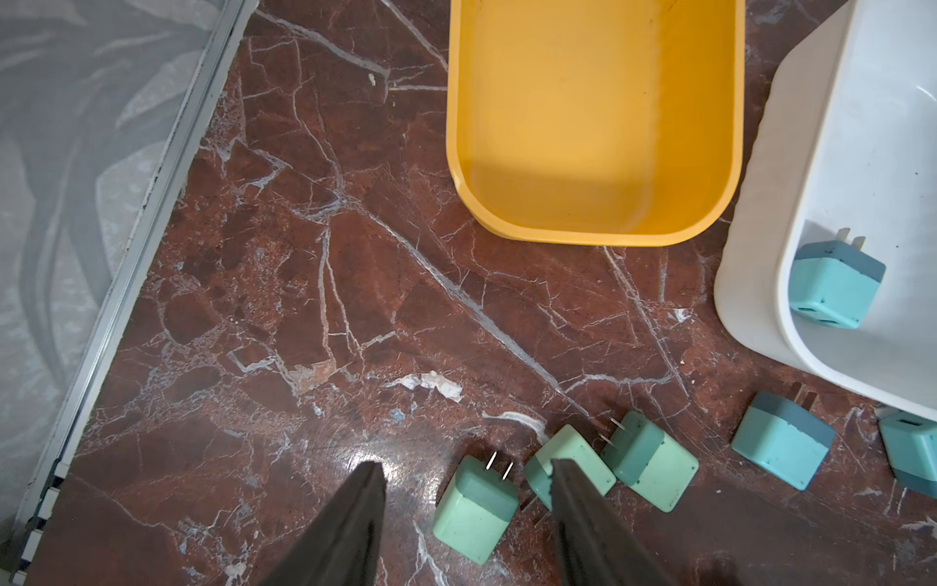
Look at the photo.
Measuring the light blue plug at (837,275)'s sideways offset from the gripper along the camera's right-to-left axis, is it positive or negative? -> Negative
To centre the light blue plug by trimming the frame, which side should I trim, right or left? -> Left
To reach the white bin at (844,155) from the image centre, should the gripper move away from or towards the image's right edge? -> Towards
